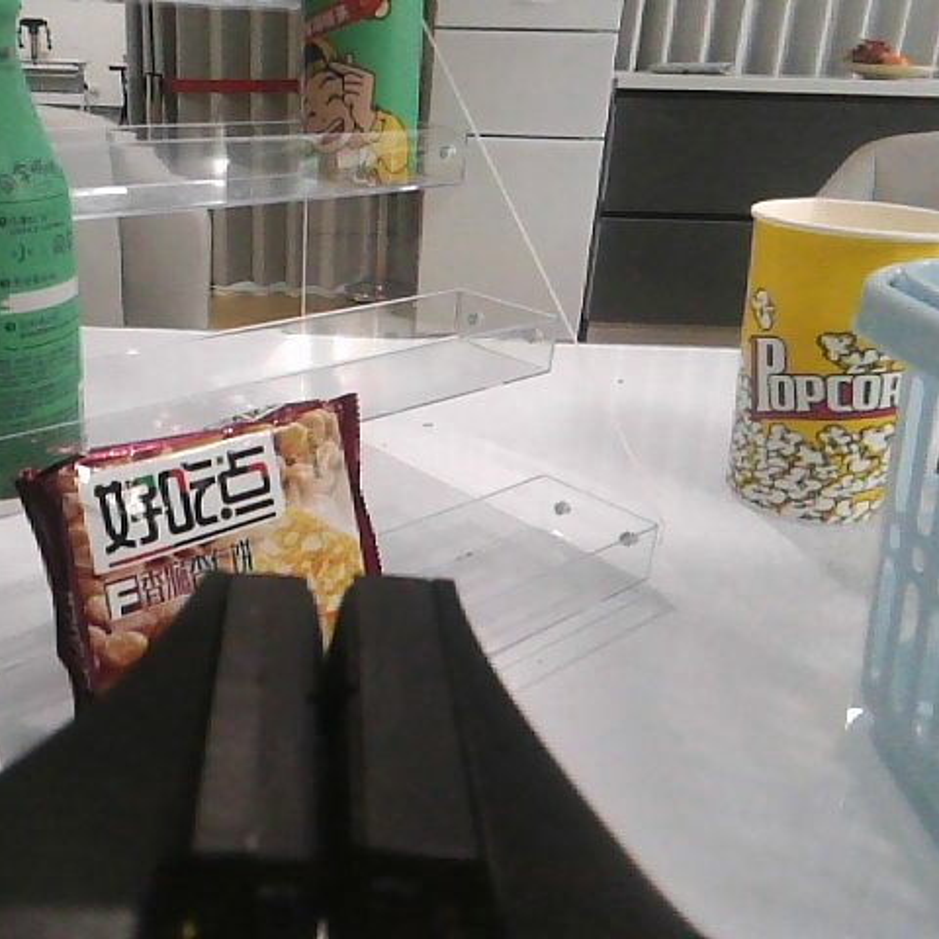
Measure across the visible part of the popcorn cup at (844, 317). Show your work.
Real span: about 20.0 cm
Opposite edges: (826, 523), (855, 201)
Apparent span = sqrt((855 - 826)^2 + (523 - 201)^2) = 323 px
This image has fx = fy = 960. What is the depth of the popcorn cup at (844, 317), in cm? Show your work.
Distance = focal length * real span / apparent span = 960 * 20.0 / 323 = 59.4 cm
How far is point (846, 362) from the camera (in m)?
0.536
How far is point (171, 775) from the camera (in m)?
0.076
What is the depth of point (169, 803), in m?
0.073
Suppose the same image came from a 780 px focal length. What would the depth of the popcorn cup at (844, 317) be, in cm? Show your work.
Distance = focal length * real span / apparent span = 780 * 20.0 / 323 = 48.3 cm
